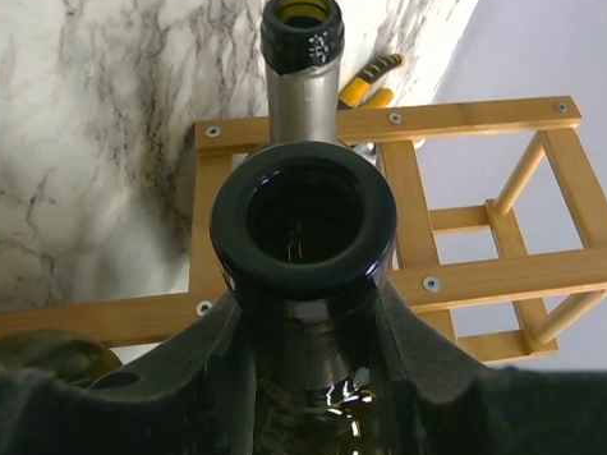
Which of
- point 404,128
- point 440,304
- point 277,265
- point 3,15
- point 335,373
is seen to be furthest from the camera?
point 404,128

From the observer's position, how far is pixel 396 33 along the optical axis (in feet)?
1.41

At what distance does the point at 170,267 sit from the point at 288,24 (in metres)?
0.25

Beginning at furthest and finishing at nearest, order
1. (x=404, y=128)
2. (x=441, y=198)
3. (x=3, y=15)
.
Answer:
1. (x=441, y=198)
2. (x=404, y=128)
3. (x=3, y=15)

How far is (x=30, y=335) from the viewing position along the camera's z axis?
0.21 m

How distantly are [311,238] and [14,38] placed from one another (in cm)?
13.8

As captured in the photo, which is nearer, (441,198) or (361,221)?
(361,221)

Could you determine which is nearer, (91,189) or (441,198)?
(91,189)

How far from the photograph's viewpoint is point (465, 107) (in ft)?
0.97

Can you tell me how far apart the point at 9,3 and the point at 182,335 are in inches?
5.71

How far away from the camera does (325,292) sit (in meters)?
0.09

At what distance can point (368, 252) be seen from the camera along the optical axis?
0.306 feet

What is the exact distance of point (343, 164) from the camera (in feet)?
0.34

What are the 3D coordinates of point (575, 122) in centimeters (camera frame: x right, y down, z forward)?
(16.5, -6.4, 28.9)

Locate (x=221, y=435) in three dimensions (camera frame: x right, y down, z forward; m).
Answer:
(-0.012, 0.031, 0.075)

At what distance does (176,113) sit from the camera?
271 millimetres

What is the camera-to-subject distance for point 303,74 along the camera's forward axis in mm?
158

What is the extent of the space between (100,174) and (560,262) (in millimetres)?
223

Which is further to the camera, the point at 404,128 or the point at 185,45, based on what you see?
the point at 404,128

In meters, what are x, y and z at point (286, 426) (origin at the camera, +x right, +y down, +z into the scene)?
(-0.005, 0.057, 0.146)

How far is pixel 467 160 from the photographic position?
0.66 m

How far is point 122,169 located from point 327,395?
180mm

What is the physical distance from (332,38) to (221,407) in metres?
0.11
